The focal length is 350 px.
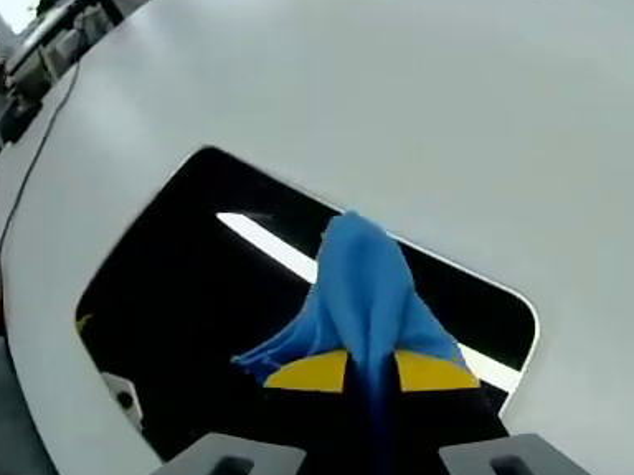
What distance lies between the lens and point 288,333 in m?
0.13

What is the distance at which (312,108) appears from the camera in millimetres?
215

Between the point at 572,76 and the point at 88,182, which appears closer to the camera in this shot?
the point at 572,76

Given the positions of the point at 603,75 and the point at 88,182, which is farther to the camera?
the point at 88,182

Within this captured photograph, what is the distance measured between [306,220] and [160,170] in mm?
131

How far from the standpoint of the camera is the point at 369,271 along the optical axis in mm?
121

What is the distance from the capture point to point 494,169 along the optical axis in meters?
0.16

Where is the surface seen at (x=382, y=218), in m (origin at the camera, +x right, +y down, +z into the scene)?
(0.031, -0.009, 0.163)

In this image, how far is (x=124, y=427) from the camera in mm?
149

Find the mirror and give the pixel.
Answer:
(200, 271)

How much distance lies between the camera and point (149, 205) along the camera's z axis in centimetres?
21.3

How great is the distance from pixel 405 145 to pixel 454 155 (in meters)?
0.03

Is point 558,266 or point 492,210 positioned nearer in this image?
point 558,266

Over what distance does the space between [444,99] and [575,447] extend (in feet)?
0.64

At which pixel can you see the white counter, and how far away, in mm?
(598,124), 147 mm

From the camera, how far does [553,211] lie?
13.7cm

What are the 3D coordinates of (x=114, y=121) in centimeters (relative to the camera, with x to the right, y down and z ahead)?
(-21.1, -11.1, 30.0)

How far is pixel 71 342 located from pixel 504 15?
410 mm

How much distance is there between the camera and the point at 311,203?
0.569 feet
